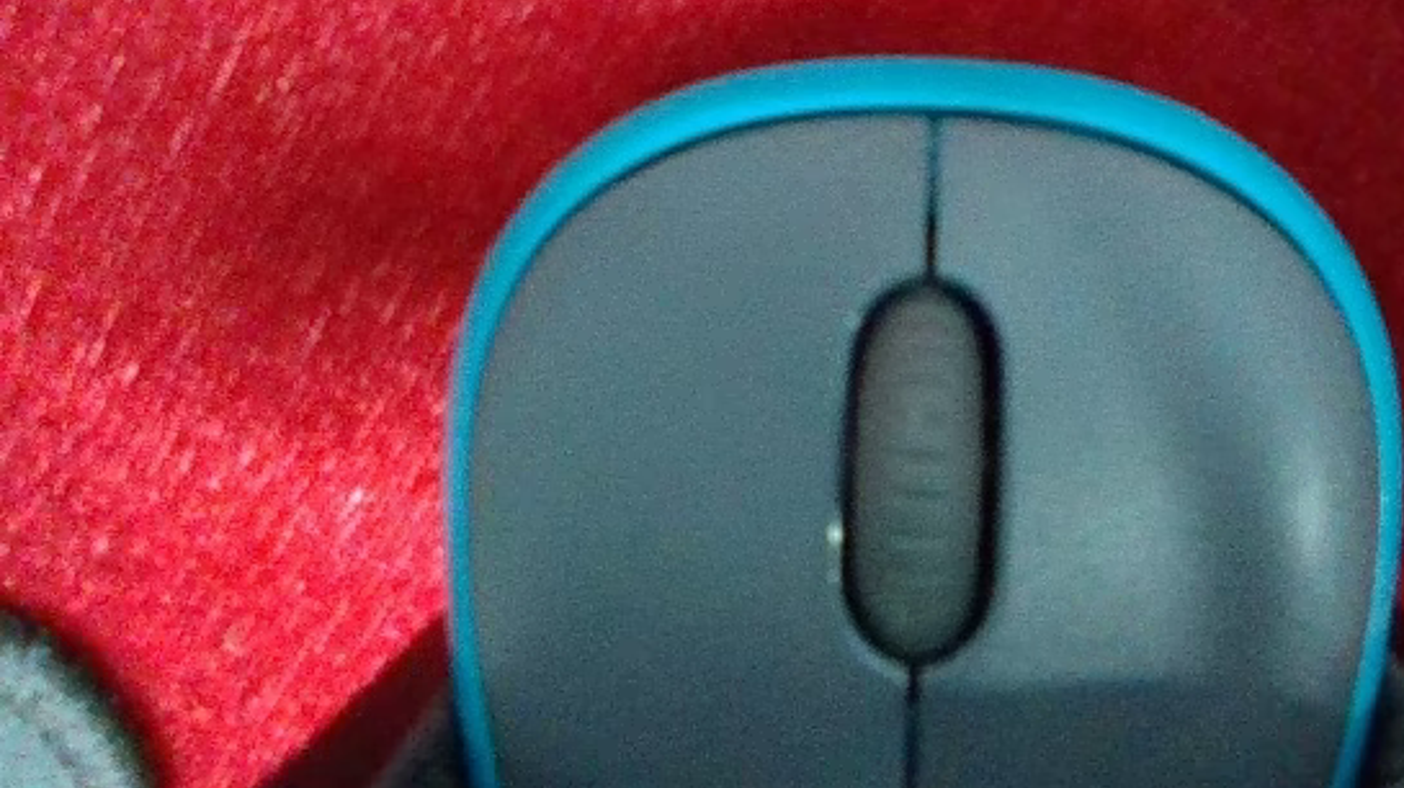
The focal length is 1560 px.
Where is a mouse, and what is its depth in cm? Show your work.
Pixel: (923, 428)
Endpoints: (449, 490), (1400, 490)
Apparent size = 1400 - 449 = 951 px
Real size ≈ 5.8 cm
Distance = focal length * real size / apparent size = 1560 * 5.8 / 951 = 9.5 cm
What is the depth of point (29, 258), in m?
0.108
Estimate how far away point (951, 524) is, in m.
0.091
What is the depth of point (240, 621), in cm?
12.1
